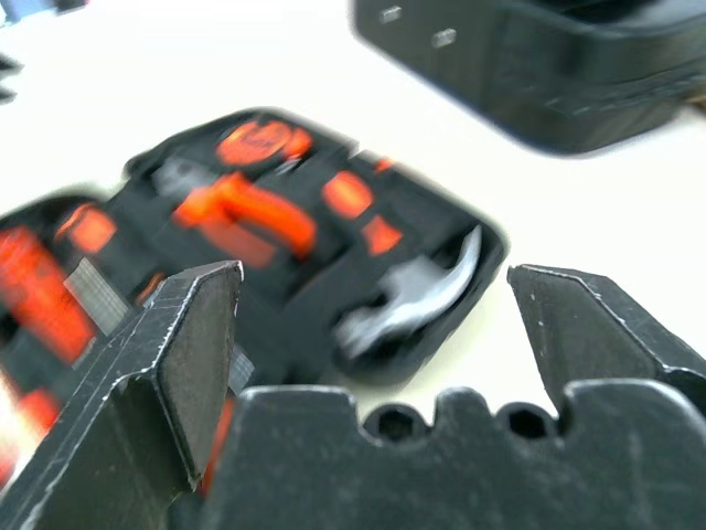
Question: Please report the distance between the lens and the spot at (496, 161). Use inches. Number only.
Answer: 13.4

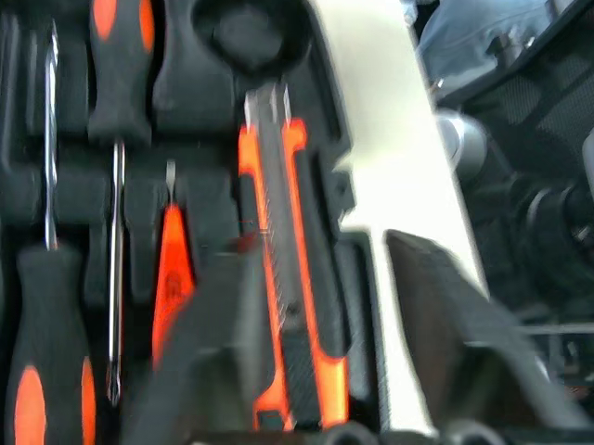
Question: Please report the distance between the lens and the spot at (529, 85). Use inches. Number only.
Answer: 18.2

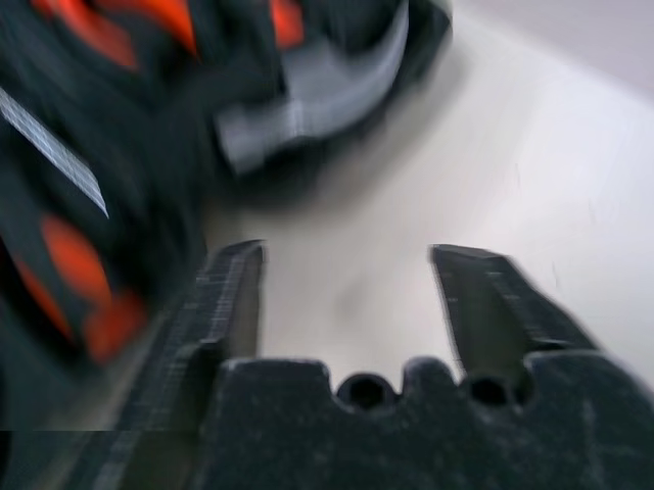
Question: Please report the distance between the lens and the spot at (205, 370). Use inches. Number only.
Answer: 2.5

